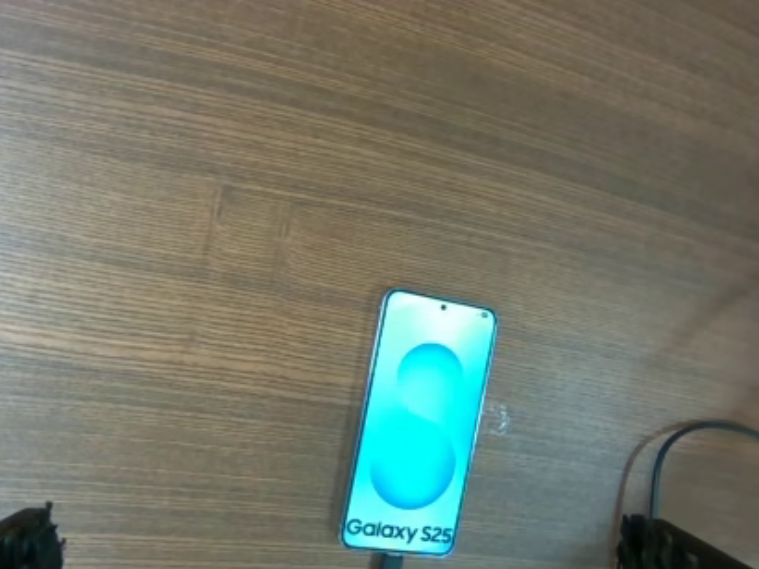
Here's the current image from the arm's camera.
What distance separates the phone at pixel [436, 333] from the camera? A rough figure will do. It's 34 cm away.
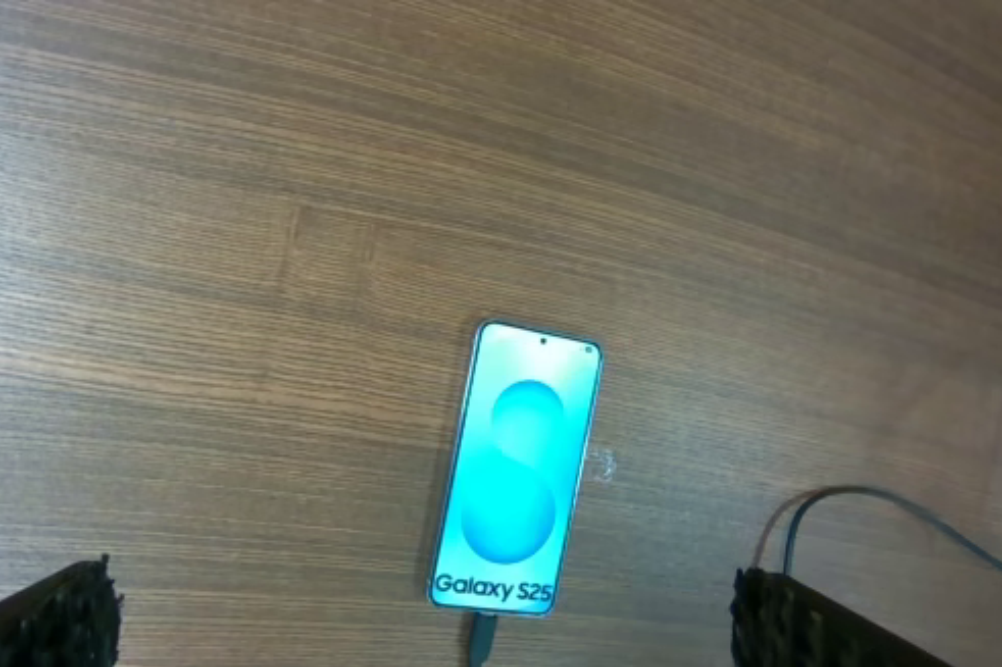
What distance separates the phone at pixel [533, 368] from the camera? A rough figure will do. It's 34 cm away.
